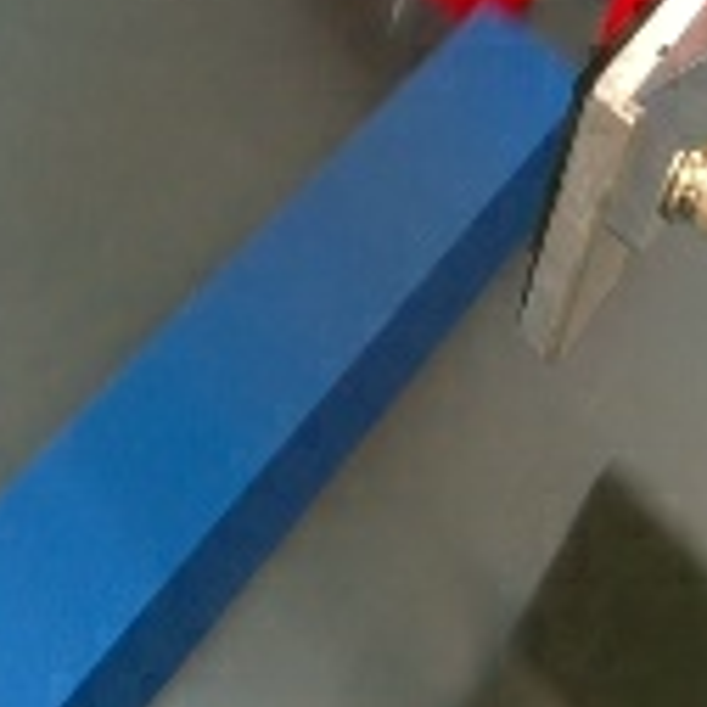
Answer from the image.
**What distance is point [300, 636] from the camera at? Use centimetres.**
21.6

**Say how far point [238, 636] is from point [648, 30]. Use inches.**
5.8

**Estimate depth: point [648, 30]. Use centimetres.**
11.4

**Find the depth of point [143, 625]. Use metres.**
0.182

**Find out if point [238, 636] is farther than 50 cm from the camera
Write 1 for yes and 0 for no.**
0

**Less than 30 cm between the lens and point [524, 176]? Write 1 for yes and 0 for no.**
1

